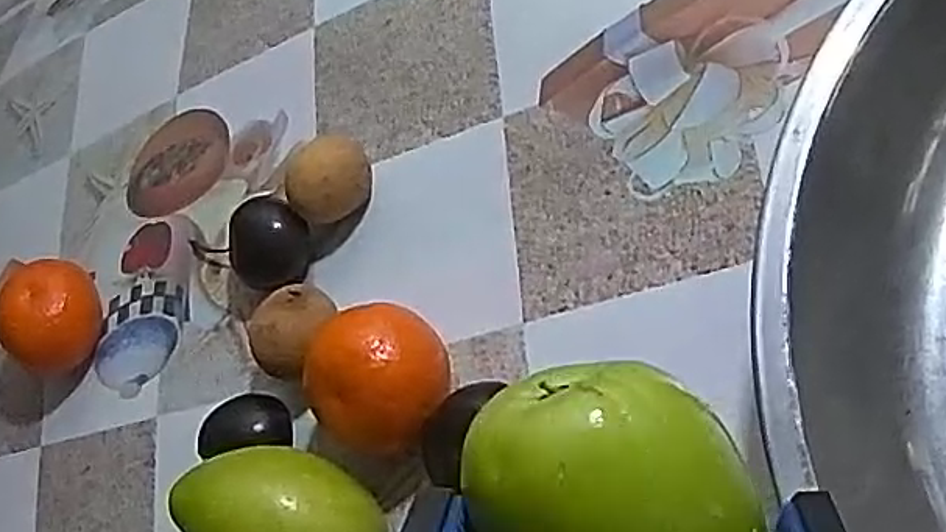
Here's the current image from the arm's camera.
Q: How far should the jaws open to grab the small orange at x=381, y=372? A rough figure will do. Write numbers in words.
A: three centimetres
Q: What's the camera depth reading for the small orange at x=381, y=372? A rough figure will do. Write numbers in words.
A: twenty-two centimetres
Q: how far is it the small orange at x=381, y=372 to the green fruit at x=614, y=498
A rough figure will do. Write numbers in words.
A: twelve centimetres
